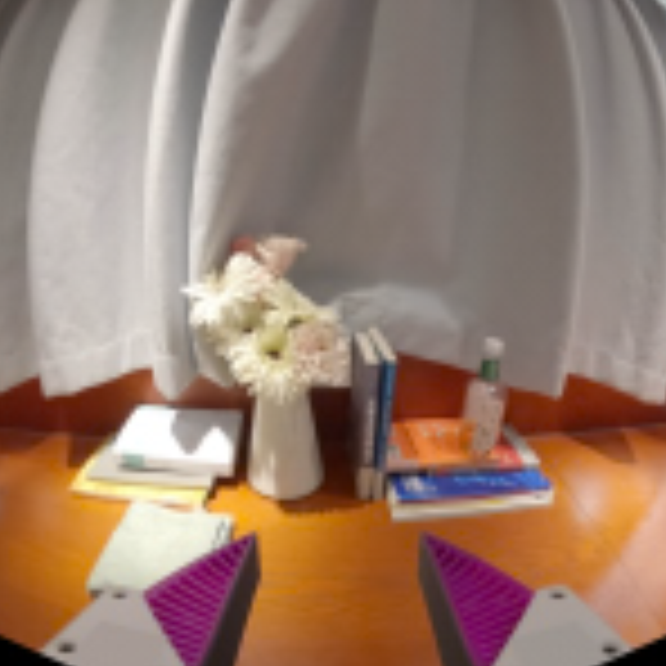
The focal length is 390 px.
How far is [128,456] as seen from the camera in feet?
1.758

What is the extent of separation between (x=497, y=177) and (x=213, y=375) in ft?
1.679

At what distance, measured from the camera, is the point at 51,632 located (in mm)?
260

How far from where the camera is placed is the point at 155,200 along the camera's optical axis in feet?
1.448

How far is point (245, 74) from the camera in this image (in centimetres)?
42.1

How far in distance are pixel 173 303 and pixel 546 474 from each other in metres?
0.666

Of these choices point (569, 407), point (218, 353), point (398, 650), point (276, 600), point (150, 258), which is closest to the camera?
point (398, 650)

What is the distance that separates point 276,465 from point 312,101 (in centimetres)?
53.5

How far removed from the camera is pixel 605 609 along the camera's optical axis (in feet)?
0.993

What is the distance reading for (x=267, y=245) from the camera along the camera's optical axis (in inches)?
19.44

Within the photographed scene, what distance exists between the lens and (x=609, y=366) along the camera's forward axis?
1.987ft

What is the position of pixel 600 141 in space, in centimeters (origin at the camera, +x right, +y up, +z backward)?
(48.1, 37.2, -52.3)

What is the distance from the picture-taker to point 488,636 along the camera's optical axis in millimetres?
71

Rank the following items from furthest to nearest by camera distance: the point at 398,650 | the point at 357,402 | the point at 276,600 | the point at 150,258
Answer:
the point at 357,402
the point at 150,258
the point at 276,600
the point at 398,650

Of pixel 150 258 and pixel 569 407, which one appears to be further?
pixel 569 407

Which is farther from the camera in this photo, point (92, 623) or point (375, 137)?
point (375, 137)

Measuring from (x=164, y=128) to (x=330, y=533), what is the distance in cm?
58.5

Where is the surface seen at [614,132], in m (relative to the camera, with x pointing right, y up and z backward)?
(0.512, 0.397, -0.506)

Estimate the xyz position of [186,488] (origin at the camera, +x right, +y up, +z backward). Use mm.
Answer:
(-220, -226, -527)

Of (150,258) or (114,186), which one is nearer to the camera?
(150,258)

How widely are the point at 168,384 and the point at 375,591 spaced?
0.380 meters

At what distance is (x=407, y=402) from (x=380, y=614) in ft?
1.292

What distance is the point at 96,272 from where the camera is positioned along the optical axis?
0.522m
